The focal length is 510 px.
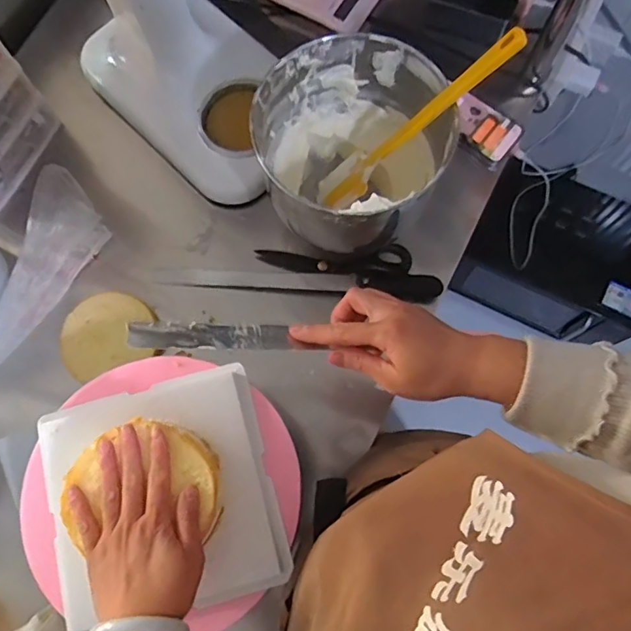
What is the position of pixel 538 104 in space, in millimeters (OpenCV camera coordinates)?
(358, -338, 848)

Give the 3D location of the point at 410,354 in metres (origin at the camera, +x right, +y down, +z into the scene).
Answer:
(0.078, 0.032, 0.421)

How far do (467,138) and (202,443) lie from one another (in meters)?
0.57

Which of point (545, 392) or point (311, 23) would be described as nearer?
point (545, 392)

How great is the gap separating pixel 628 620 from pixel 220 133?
0.74 meters

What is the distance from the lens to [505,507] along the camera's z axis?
30.5cm

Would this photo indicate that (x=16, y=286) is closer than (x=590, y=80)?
Yes

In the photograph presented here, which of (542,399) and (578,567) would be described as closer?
(578,567)

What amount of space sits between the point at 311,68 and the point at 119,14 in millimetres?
298

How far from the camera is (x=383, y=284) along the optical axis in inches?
28.61

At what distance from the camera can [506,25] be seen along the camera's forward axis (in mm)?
780

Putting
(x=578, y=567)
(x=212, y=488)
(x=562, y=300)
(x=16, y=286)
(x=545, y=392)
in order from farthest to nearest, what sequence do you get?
1. (x=562, y=300)
2. (x=16, y=286)
3. (x=212, y=488)
4. (x=545, y=392)
5. (x=578, y=567)

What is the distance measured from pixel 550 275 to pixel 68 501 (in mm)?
1116

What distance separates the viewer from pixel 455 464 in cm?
34.2

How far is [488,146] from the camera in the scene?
76.1 centimetres

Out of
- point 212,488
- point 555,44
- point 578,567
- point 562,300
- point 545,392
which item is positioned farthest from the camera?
point 562,300

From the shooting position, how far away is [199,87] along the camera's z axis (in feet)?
2.48

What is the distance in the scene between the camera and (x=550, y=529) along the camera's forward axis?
0.918 ft

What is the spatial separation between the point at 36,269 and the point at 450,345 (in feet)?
1.87

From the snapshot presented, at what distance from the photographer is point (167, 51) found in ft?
2.33

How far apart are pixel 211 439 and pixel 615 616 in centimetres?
39.2

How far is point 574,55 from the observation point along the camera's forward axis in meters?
0.81

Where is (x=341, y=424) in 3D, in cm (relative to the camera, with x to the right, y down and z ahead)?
(4.3, 18.0, 84.4)
